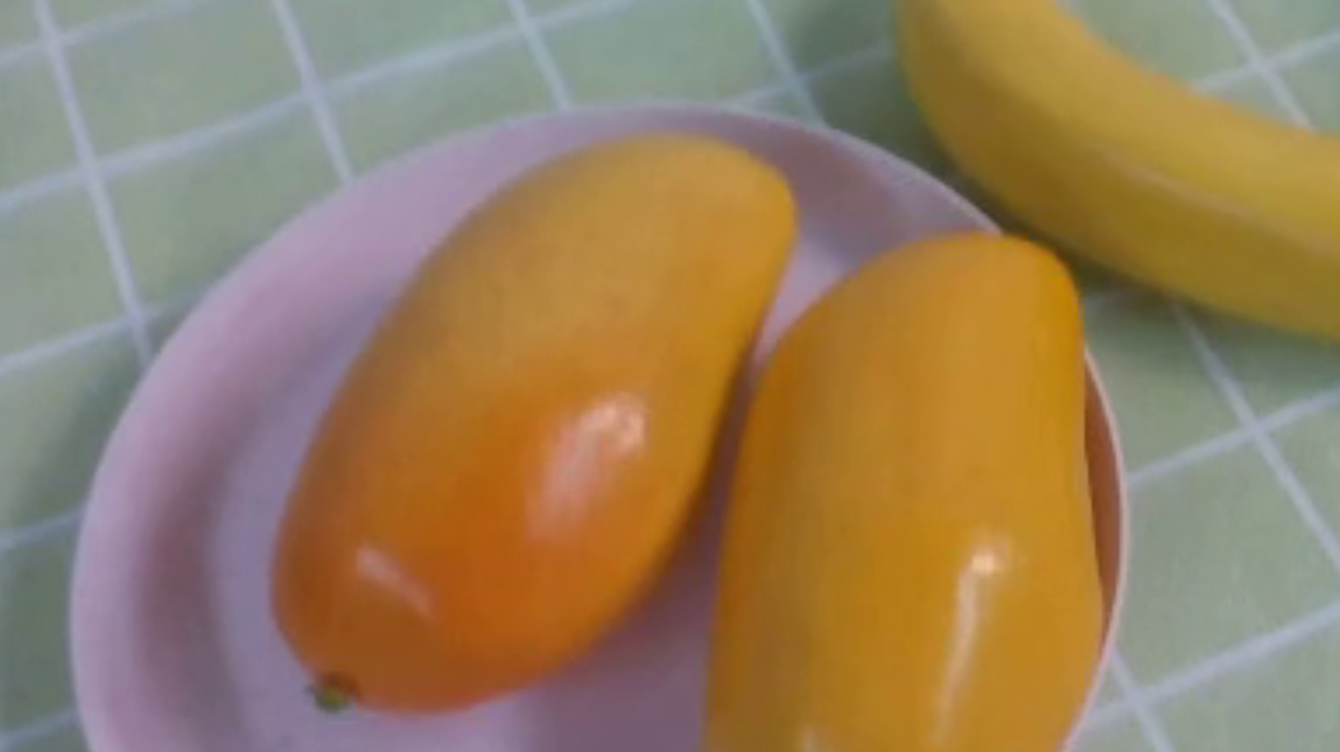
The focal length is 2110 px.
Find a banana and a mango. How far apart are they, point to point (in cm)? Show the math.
Banana: pixel (1317, 236), depth ~ 39.9 cm
Mango: pixel (495, 498), depth ~ 34.0 cm
Gap across the image ~ 14.8 cm
Depth gap = 39.9 - 34.0 = 5.9 cm
Distance = sqrt(gap across the image**2 + depth gap**2) = sqrt(14.8**2 + 5.9**2) = 15.9 cm
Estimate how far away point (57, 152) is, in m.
0.45
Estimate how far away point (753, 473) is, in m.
0.35
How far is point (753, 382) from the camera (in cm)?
38.4
